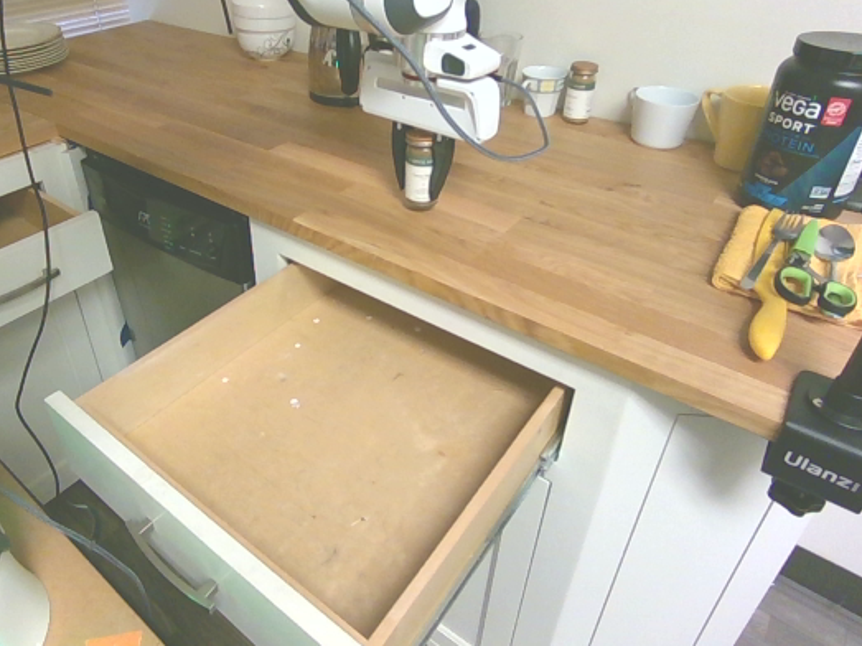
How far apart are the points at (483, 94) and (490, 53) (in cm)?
5.3
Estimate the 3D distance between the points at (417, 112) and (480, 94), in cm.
10.1
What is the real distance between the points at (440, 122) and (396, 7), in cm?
18.4
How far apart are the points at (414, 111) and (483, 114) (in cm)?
10.4
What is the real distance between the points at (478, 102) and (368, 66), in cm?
17.6
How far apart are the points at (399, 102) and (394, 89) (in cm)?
1.8
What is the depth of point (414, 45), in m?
0.748
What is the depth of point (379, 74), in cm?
83.7
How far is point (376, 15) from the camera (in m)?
0.661
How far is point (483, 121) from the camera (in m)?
0.748
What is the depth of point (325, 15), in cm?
71.0
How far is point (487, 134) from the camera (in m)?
0.759
